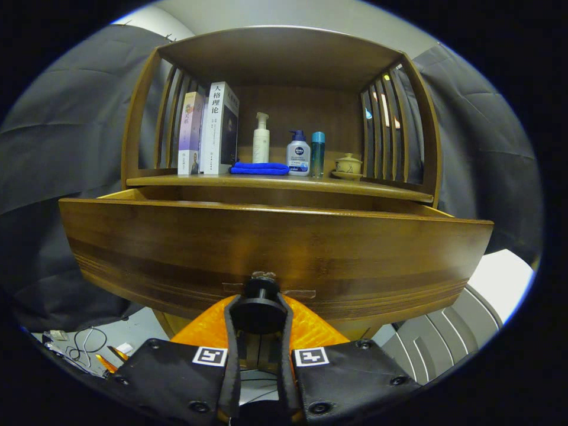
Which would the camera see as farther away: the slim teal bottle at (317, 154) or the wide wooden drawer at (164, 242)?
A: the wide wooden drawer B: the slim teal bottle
B
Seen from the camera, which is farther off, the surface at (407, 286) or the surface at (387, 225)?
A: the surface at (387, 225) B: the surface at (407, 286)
B
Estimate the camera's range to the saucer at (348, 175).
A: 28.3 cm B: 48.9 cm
B
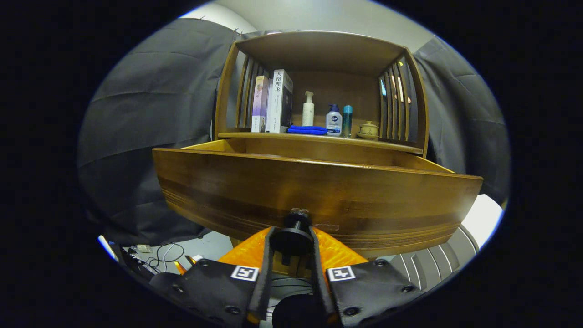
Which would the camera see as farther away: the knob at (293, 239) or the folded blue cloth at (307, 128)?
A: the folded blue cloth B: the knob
A
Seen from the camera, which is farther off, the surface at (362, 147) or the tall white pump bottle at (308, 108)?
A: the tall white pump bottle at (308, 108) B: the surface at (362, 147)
A
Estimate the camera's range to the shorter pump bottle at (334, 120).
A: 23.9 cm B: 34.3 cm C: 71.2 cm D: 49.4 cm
D
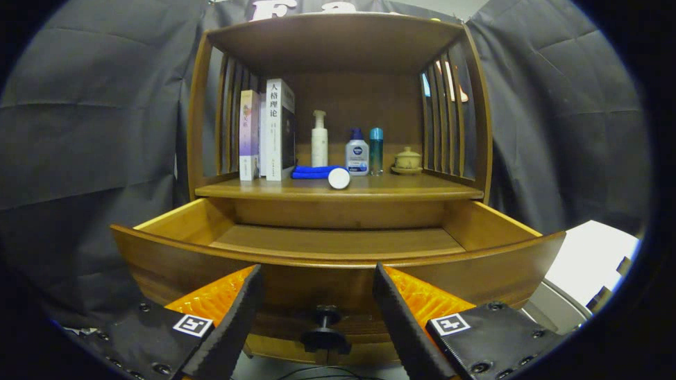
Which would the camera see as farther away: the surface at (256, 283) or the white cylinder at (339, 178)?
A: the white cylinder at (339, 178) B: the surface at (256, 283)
A
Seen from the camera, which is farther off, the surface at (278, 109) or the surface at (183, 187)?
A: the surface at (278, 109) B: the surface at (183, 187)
B
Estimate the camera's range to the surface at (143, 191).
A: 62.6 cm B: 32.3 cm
A
